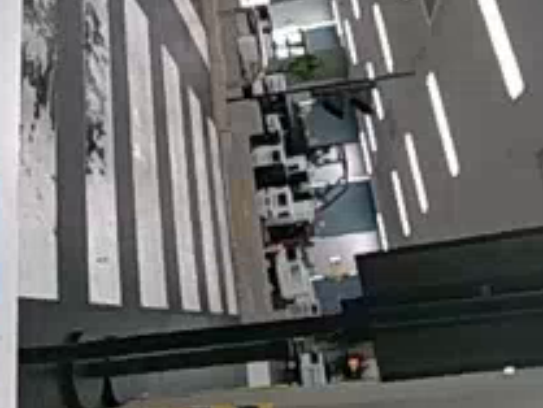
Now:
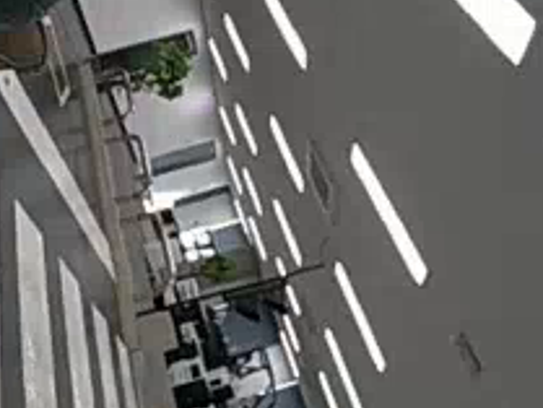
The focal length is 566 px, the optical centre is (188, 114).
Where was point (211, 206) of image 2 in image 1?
[307, 6]
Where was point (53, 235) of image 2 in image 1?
[156, 20]
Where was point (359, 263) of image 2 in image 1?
[453, 75]
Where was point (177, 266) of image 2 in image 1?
[268, 61]
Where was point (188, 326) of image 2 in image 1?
[273, 117]
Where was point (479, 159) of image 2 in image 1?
out of view
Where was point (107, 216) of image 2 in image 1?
[205, 7]
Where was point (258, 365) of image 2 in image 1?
[335, 158]
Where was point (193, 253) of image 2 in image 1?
[283, 51]
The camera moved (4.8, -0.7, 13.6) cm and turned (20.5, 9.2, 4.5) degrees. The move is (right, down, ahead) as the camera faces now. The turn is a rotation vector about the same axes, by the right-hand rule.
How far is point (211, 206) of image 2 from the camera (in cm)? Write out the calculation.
In image 1: (307, 6)
Lens distortion: small
Corrected for the turn = (307, 6) rotated by (-20.5, -9.2, -4.5) degrees = (213, 206)
Disparity in x = 213 - 211 = 2 px, too small to triangulate
Depth by eye: about 843.1 cm
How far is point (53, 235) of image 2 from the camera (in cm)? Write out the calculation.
In image 1: (156, 20)
Lens distortion: small
Corrected for the turn = (156, 20) rotated by (-20.5, -9.2, -4.5) degrees = (62, 232)
Disparity in x = 62 - 53 = 9 px, too small to triangulate
Depth by eye: about 461.6 cm
